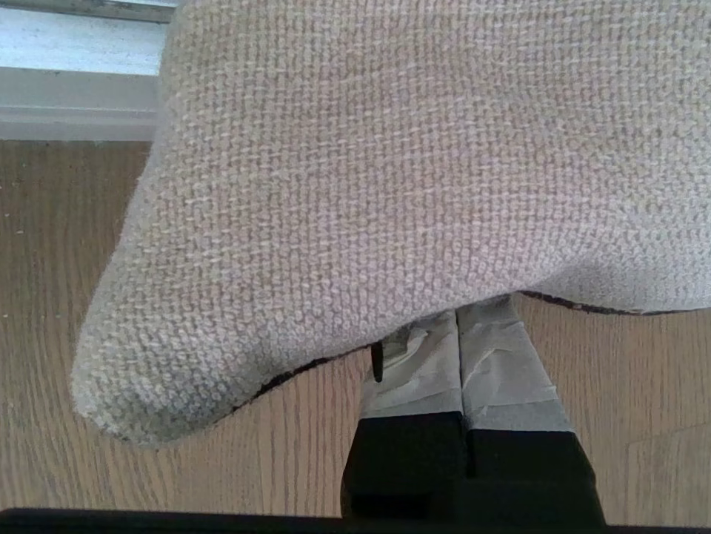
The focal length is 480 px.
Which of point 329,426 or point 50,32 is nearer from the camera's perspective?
point 50,32

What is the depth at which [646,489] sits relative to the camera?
1.234 ft

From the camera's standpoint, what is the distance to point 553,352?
0.348 meters

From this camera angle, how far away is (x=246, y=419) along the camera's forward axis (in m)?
0.286

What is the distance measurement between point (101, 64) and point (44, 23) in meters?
0.020

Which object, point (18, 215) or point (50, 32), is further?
point (18, 215)

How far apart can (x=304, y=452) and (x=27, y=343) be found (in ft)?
0.519

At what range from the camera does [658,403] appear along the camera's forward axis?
0.378 m

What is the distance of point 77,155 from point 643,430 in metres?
0.441

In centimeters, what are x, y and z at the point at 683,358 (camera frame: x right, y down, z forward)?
(28.1, 7.8, 38.4)

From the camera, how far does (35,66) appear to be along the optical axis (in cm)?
18.0

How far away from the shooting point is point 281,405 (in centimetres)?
29.1

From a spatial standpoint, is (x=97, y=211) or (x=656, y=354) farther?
(x=656, y=354)

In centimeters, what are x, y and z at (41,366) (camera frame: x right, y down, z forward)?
(-15.9, 5.1, 25.9)

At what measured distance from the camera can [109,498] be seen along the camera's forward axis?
276 mm

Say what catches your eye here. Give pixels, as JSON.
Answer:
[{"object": "cream fabric", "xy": [444, 149]}]

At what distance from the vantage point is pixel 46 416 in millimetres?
262
